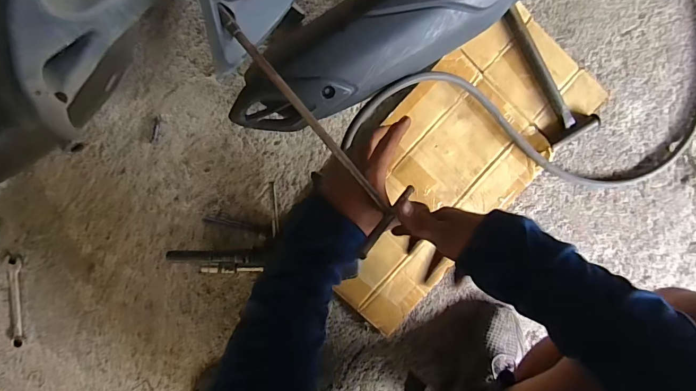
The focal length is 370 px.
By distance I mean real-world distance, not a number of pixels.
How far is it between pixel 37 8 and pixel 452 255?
0.434 meters

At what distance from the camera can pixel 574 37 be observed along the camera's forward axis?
696mm

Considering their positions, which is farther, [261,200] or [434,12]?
[261,200]

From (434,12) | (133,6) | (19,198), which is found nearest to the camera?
(133,6)

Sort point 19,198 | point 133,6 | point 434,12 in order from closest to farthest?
1. point 133,6
2. point 434,12
3. point 19,198

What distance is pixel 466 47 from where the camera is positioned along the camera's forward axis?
673 millimetres

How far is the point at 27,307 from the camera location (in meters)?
0.682

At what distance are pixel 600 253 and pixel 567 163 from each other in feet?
0.631

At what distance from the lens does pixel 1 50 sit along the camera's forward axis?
14.39 inches

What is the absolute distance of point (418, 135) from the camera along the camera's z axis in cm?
68.5

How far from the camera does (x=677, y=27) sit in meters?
0.698

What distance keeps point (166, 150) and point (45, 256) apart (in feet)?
0.945

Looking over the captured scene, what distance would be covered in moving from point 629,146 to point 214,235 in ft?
2.665

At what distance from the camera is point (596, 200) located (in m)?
0.706

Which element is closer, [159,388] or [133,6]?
[133,6]

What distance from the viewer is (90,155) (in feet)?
2.251

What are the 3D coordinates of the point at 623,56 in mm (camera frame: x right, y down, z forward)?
(527, -264, 700)

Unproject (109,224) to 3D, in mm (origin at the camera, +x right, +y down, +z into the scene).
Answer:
(-431, 54, 692)

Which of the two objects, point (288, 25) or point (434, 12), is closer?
point (434, 12)

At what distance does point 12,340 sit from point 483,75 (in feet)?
3.180

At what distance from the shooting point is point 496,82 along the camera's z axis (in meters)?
0.682

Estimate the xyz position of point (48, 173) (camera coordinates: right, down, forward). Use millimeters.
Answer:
(-528, -37, 680)

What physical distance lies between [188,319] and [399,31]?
1.995 ft
